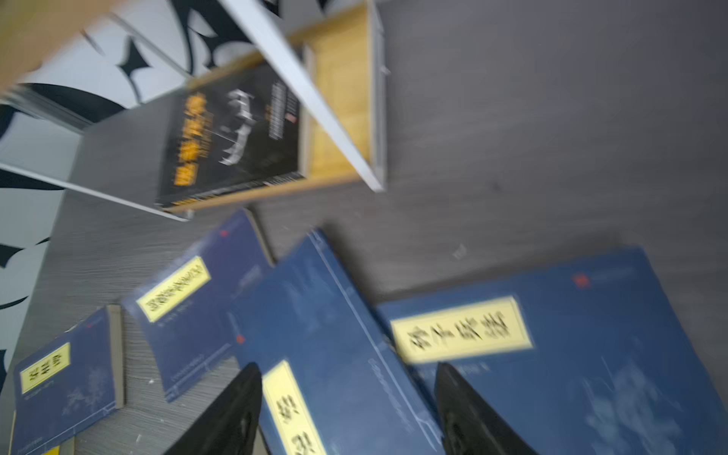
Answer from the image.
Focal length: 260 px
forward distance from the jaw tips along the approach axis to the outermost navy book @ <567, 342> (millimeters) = 54
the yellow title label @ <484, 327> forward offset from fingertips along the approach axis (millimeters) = 73
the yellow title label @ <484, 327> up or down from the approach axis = down
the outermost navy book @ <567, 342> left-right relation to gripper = right
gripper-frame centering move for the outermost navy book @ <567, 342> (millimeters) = right: 144, down: 47
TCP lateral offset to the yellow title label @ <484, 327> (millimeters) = right: 100
